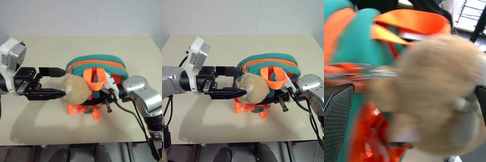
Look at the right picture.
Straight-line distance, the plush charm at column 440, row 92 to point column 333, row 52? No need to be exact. Approx. 8 cm
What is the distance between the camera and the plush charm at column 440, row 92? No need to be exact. Approx. 10 cm
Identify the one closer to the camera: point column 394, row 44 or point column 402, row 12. Point column 394, row 44
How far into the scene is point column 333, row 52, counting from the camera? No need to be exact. Approx. 12 cm
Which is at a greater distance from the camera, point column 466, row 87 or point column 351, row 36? Point column 351, row 36
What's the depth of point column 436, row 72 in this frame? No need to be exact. Approx. 10 cm
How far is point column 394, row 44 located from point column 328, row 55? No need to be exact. Approx. 5 cm
